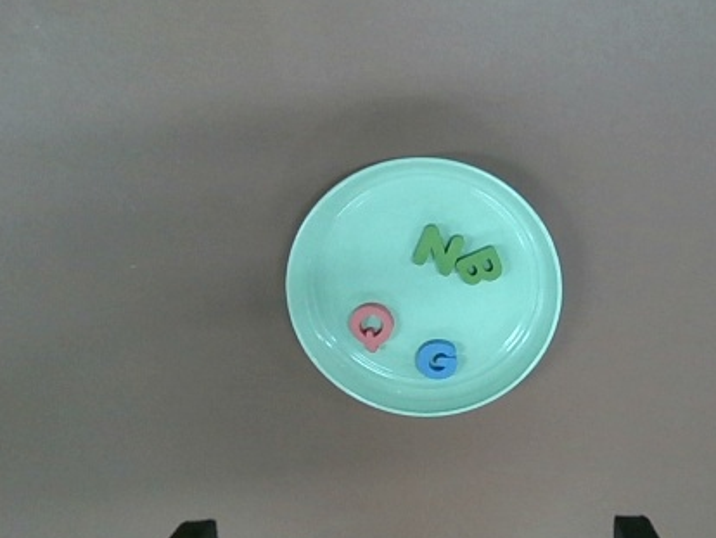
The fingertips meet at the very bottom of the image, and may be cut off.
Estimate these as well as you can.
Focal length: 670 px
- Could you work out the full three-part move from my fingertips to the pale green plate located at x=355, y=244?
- left by 2.5 inches, then up by 2.0 inches, then forward by 13.3 inches
